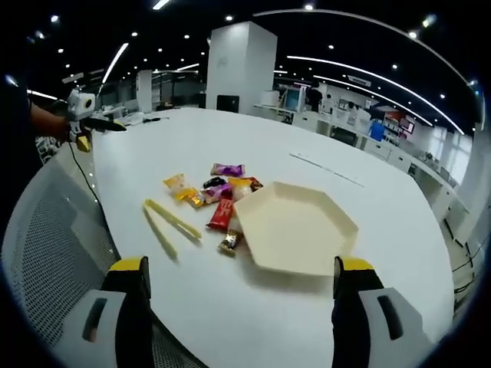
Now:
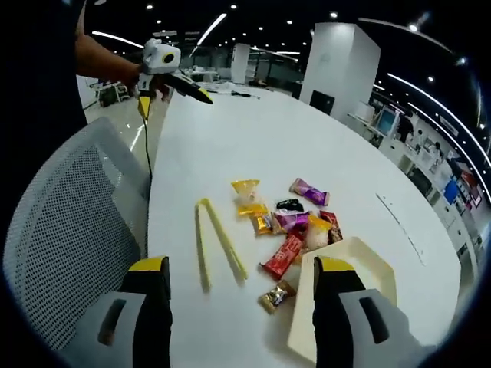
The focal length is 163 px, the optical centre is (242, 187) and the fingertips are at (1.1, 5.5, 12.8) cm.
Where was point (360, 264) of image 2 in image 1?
[291, 200]
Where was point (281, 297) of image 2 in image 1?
[234, 241]
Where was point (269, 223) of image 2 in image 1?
[202, 198]
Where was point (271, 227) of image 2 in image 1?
[204, 200]
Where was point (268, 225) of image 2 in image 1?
[201, 199]
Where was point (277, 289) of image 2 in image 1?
[228, 237]
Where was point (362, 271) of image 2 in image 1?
[296, 204]
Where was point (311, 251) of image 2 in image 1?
[239, 200]
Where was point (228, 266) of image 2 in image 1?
[184, 236]
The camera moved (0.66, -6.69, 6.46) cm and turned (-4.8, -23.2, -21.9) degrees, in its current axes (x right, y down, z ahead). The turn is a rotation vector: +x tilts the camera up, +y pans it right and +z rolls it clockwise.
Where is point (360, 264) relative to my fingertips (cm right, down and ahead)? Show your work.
In image 1: (291, 200)
Lens distortion: too large to triangulate
Depth ≈ 19.5 cm
Right of the camera ≈ 20.0 cm
Down from the camera ≈ 13.1 cm
Offset = (right, down, depth) - fingertips = (20.0, 13.1, 19.5) - (1.1, 5.5, 12.8) = (18.9, 7.6, 6.7) cm
Between the fingers? no
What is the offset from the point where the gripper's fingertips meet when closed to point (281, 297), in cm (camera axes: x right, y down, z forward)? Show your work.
In image 1: (234, 241)
Lens distortion: too large to triangulate
Depth ≈ 15.8 cm
Right of the camera ≈ 4.7 cm
Down from the camera ≈ 13.3 cm
Offset = (right, down, depth) - fingertips = (4.7, 13.3, 15.8) - (1.1, 5.5, 12.8) = (3.6, 7.8, 3.0) cm
Between the fingers? no
